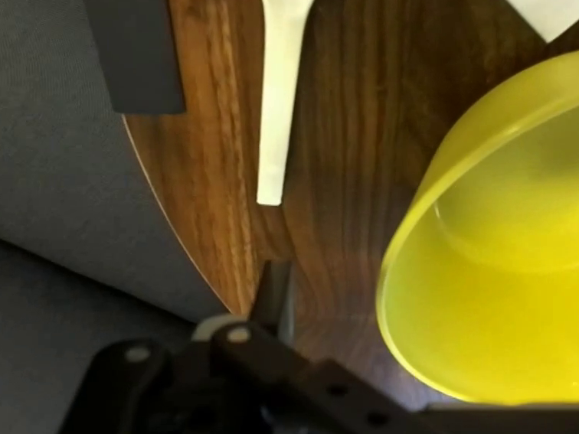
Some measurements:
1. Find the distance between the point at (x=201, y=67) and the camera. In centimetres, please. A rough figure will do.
21 cm
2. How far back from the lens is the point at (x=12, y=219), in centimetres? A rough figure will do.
115 cm
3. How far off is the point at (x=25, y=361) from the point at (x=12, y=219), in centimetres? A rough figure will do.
28 cm
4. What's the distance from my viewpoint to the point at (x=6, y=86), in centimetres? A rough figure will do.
95 cm
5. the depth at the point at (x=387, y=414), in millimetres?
84 mm
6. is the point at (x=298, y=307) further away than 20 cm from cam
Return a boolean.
True
